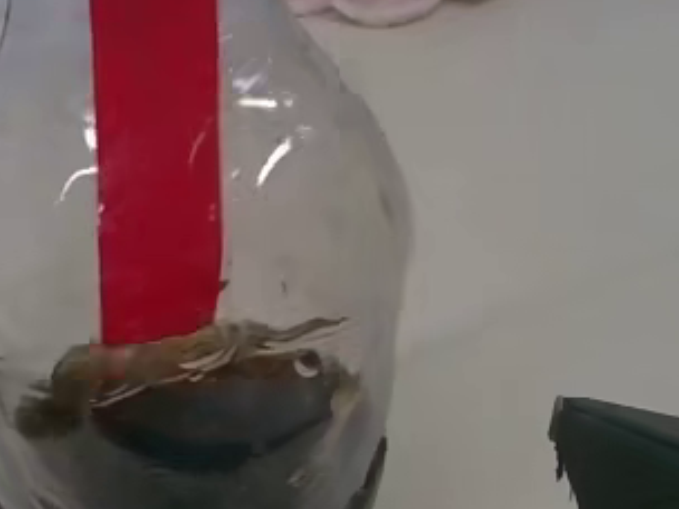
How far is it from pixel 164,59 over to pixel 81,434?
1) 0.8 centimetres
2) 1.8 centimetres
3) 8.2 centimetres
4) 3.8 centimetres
4
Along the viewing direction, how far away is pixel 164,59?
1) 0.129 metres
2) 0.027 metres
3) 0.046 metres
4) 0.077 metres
4
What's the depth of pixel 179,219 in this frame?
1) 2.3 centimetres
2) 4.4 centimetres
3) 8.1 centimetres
3
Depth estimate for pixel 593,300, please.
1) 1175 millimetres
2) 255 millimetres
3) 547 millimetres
2
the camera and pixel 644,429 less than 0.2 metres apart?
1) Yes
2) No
1
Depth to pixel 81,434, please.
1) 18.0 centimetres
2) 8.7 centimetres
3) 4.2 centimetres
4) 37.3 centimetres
2
